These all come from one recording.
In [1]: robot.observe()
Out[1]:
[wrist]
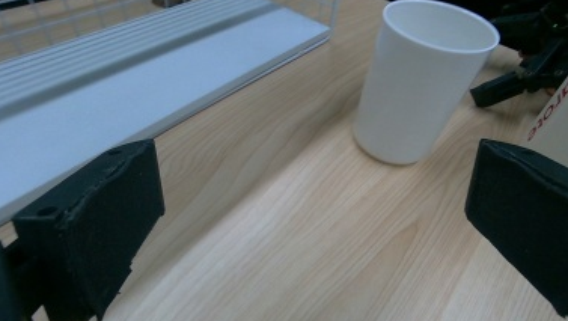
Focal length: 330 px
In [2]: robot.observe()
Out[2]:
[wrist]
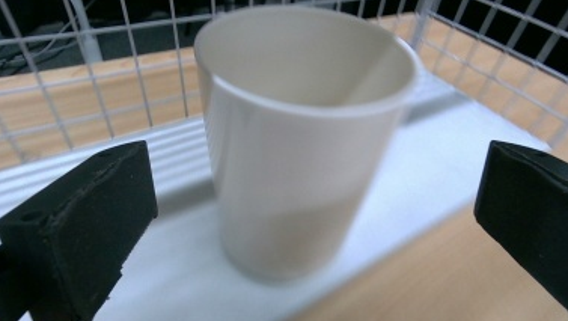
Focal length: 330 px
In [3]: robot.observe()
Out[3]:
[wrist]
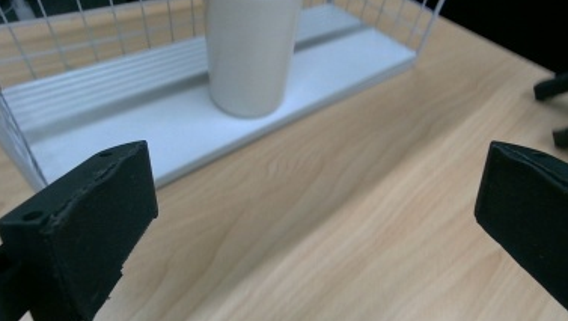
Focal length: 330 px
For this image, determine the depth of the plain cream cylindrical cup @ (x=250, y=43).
22.1 centimeters
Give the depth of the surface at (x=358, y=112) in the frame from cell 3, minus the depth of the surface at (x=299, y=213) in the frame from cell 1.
10.6 centimeters
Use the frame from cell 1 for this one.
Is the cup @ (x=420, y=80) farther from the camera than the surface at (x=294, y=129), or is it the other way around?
The surface at (x=294, y=129)
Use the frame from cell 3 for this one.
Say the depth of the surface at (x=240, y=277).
20.2 centimeters
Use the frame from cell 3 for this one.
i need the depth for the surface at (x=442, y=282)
21.6 centimeters
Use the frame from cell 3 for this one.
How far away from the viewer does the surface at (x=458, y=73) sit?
40.9 centimeters
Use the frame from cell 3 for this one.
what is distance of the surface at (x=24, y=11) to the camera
149.0 centimeters
